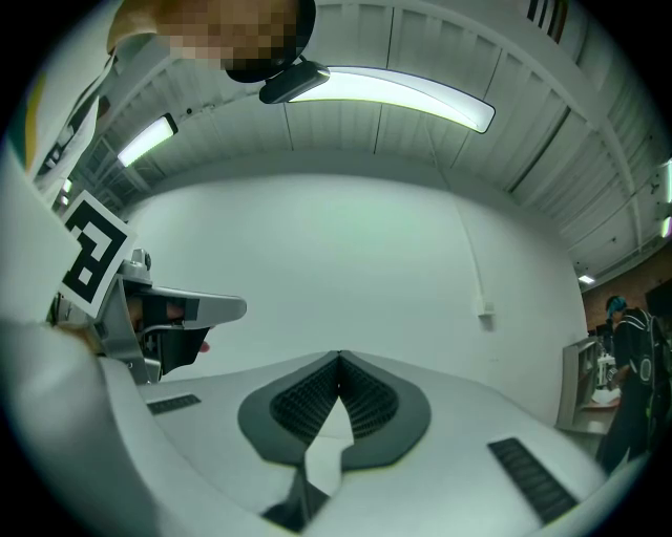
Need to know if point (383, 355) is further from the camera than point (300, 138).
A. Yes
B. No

B

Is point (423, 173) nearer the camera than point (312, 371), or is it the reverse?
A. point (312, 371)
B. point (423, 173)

A

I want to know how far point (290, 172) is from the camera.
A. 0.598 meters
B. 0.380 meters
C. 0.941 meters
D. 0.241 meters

C

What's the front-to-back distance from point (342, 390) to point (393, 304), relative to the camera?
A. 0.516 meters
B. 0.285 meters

A

